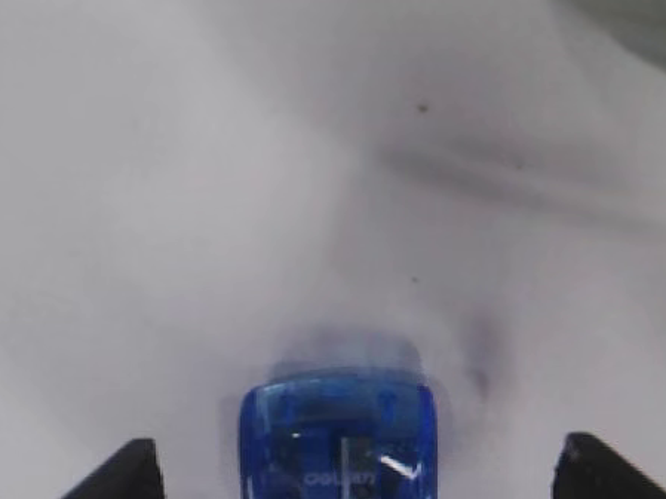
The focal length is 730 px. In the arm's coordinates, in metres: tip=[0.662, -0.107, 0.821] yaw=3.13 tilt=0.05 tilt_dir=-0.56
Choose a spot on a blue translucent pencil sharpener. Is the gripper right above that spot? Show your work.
Blue translucent pencil sharpener: pixel (335, 444)
Going straight down, the gripper lands at: (354, 428)
Offset right in the picture ≈ -0.004 m
Offset up in the picture ≈ -0.003 m
Picture right, in the arm's axes = (cos(yaw), sin(yaw)) = (cos(3.13), sin(3.13)) = (-1.000, 0.012)
Picture up, in the arm's axes = (-sin(yaw), cos(yaw)) = (-0.012, -1.000)
Move = offset right × picture right + offset up × picture up = -0.004 × (-1.000, 0.012) + (-0.003) × (-0.012, -1.000) = (0.004, 0.003) m
Target = tip + move = (0.662, -0.107) + (0.004, 0.003) = (0.666, -0.104) m
Distance to move = √(0.004² + 0.003²) = 0.005 m
Lined up (within 0.02 m)? 0.005 < 0.02, so yes
